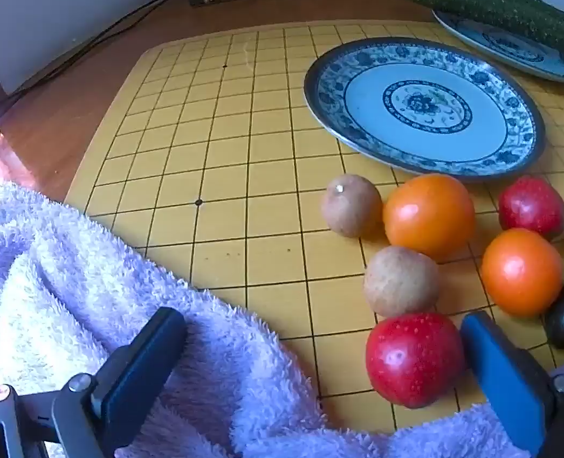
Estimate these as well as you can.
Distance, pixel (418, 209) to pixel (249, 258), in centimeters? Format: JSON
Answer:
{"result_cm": 6.9}
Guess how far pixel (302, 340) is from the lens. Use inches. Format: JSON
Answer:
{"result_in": 4.4}
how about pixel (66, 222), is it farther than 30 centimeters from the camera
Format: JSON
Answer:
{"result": false}
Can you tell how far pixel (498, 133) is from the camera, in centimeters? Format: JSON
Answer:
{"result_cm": 15.6}
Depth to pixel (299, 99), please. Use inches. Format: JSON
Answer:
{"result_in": 7.6}
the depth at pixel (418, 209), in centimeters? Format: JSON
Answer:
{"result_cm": 10.5}
